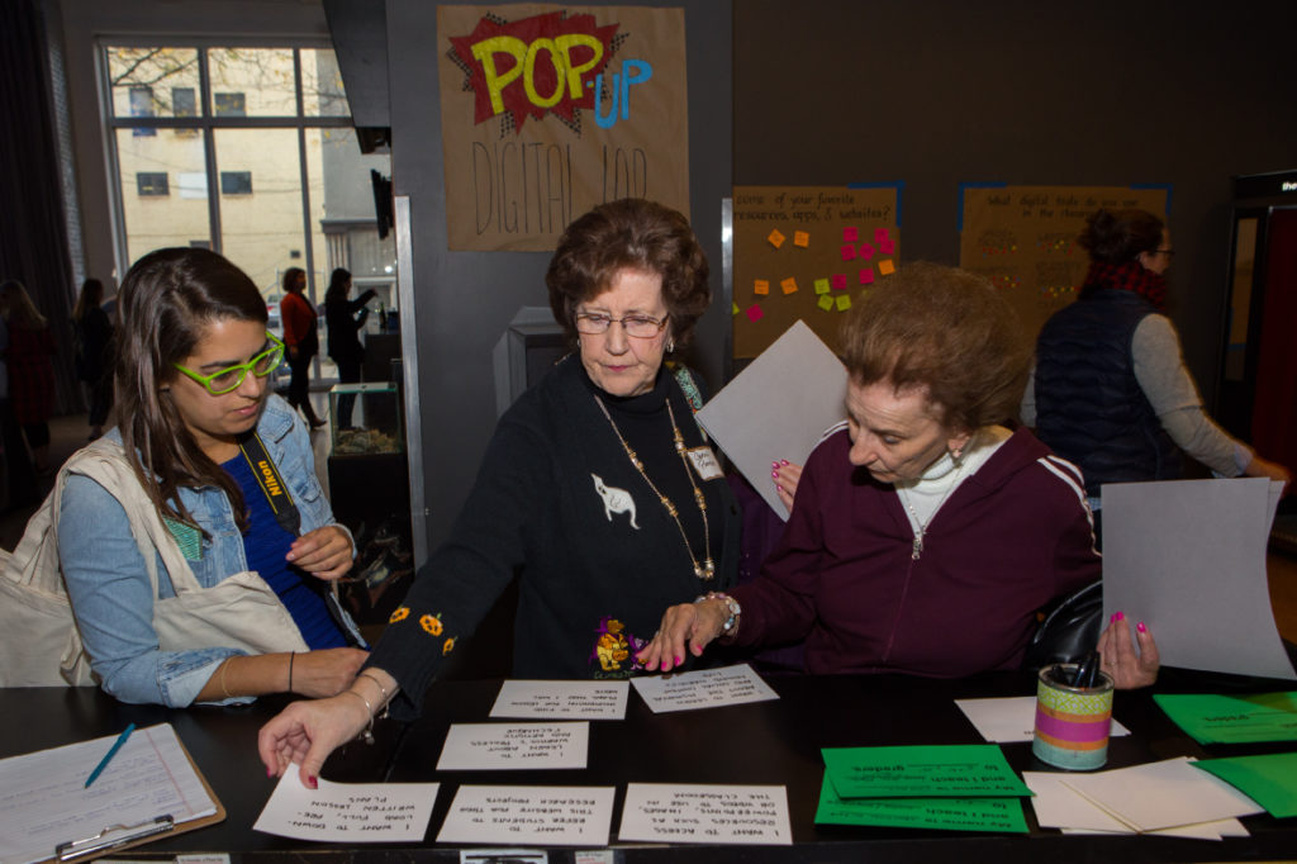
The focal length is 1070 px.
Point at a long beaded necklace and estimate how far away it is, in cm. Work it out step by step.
Position in the image: (664, 499)
Opposite edges: (597, 395), (714, 575)
Size in pixels = √((714 − 597)² + (575 − 395)²) = 215 px
Physical size ≈ 27.3 cm
Distance = focal length × physical size ÷ size in pixels = 1070 × 27.3 ÷ 215 = 135.9 cm
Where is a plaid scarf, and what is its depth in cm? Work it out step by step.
Position in the image: (1127, 280)
Opposite edges: (1089, 270), (1165, 289)
Size in pixels = √((1165 − 1089)² + (289 − 270)²) = 78 px
Physical size ≈ 16.1 cm
Distance = focal length × physical size ÷ size in pixels = 1070 × 16.1 ÷ 78 = 220.9 cm
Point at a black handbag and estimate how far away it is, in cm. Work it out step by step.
Position in the image: (1068, 628)
Opposite edges: (1030, 668), (1102, 583)
Size in pixels = √((1102 − 1030)² + (668 − 583)²) = 111 px
Physical size ≈ 12.8 cm
Distance = focal length × physical size ÷ size in pixels = 1070 × 12.8 ÷ 111 = 123.4 cm
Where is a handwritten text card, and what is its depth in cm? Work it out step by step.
Position in the image: (530, 815)
Opposite edges: (446, 817), (611, 813)
Size in pixels = √((611 − 446)² + (817 − 813)²) = 165 px
Physical size ≈ 15.0 cm
Distance = focal length × physical size ÷ size in pixels = 1070 × 15.0 ÷ 165 = 97.3 cm
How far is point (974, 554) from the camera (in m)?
1.25
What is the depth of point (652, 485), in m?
1.35
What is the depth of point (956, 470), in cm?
126.5
